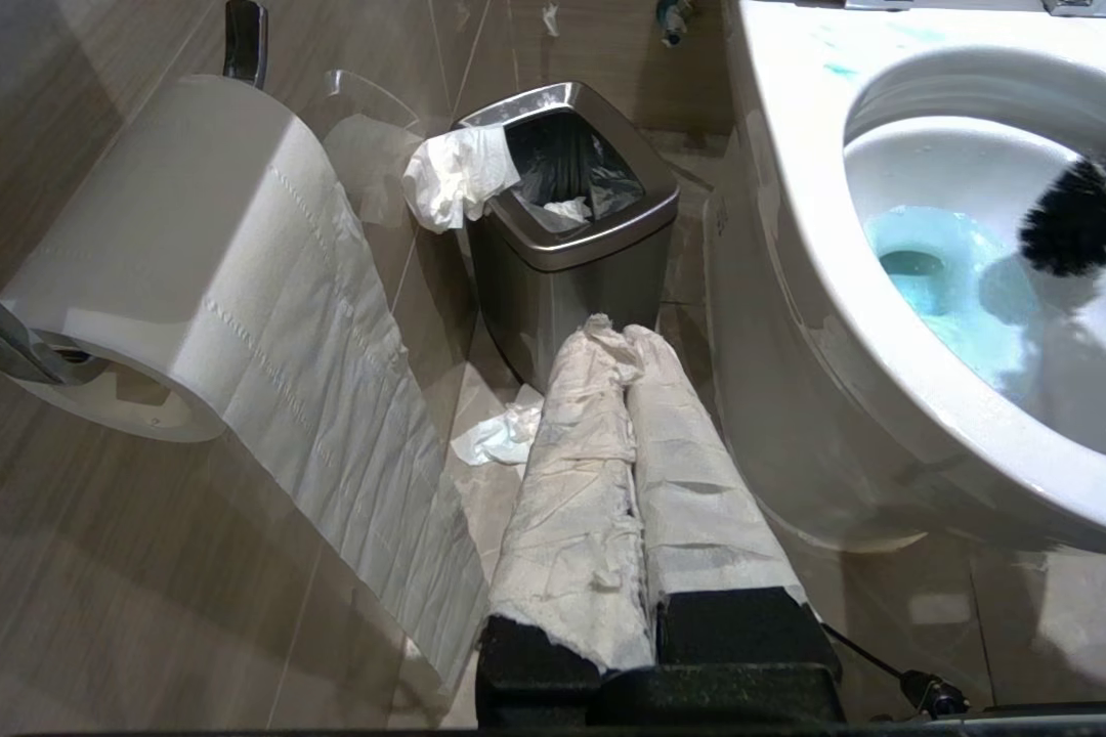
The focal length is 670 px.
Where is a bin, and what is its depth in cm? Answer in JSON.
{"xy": [563, 269], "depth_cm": 64.6}
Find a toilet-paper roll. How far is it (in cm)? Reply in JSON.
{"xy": [199, 274], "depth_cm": 20.4}
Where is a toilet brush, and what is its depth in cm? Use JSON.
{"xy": [1100, 208], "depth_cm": 54.4}
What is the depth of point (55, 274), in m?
0.192
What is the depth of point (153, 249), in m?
0.201
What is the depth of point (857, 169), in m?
0.597
